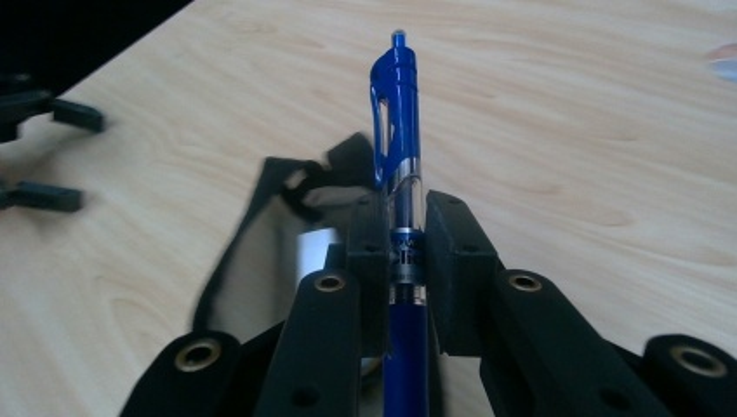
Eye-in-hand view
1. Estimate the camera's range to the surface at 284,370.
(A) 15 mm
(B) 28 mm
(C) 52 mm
C
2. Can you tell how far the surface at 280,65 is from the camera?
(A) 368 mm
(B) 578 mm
A
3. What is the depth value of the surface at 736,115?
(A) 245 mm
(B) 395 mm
A
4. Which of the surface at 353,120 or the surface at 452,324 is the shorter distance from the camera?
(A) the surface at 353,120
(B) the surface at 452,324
B
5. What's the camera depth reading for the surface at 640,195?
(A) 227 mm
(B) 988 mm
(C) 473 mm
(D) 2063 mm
A
